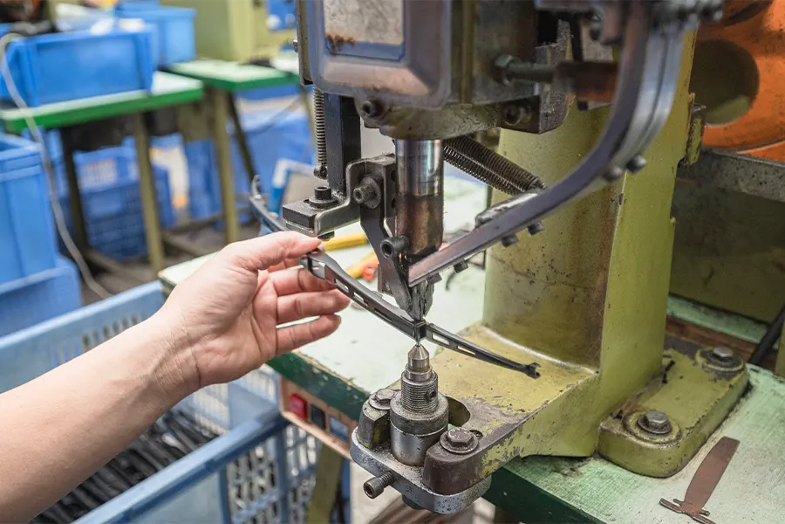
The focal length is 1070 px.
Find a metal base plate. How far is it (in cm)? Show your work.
Position in the image: (414, 480)
Edges: (351, 451), (470, 505)
Apparent size = √((470 − 351)² + (505 − 451)²) = 131 px
Real size ≈ 12.1 cm
Depth = focal length × real size / apparent size = 1070 × 12.1 / 131 = 98.8 cm
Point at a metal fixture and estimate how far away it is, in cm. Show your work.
Position in the image: (381, 304)
Edges: (250, 202), (535, 377)
Apparent size = √((535 − 250)² + (377 − 202)²) = 334 px
Real size ≈ 33.9 cm
Depth = focal length × real size / apparent size = 1070 × 33.9 / 334 = 108.6 cm
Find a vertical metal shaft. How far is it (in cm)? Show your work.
Position in the image: (419, 195)
Edges: (419, 141), (421, 256)
Apparent size = √((421 − 419)² + (256 − 141)²) = 115 px
Real size ≈ 10.3 cm
Depth = focal length × real size / apparent size = 1070 × 10.3 / 115 = 95.8 cm
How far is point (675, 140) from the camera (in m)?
1.093
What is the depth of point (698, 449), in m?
1.143
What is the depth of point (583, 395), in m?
1.106
